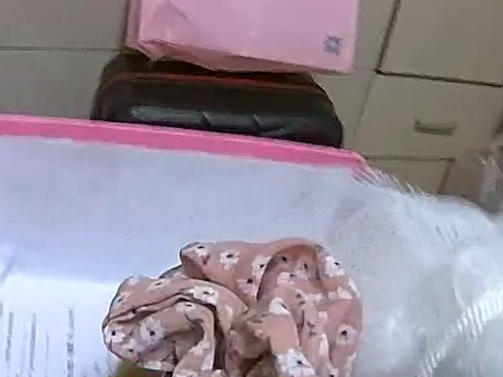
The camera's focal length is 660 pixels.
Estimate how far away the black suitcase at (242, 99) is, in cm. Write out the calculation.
Physical span ≈ 34.9 cm
Opposite edges: (99, 84), (335, 110)
Span in the image = sqrt((335 - 99)^2 + (110 - 84)^2) = 237 px
Distance = focal length * physical span / span in the image = 660 * 34.9 / 237 = 97.2 cm
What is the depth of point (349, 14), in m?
0.92
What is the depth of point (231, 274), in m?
0.15
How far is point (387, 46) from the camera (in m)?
1.14
